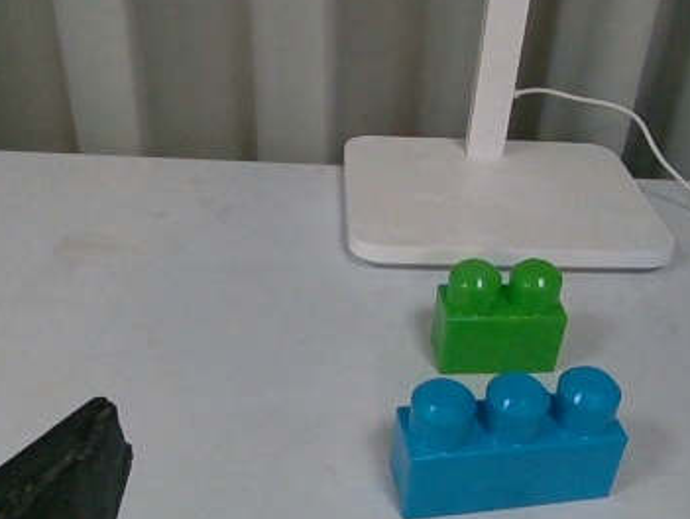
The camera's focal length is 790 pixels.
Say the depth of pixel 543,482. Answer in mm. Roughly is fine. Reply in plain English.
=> Looks like 332 mm.
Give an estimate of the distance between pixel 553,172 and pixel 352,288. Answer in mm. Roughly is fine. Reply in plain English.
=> Close to 202 mm.
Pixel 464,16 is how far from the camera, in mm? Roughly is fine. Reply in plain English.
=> I'd estimate 629 mm.
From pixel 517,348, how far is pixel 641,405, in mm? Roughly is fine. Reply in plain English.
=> The distance is about 71 mm.
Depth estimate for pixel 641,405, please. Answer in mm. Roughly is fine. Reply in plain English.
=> 401 mm from the camera.
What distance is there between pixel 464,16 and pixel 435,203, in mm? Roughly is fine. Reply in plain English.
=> ~182 mm
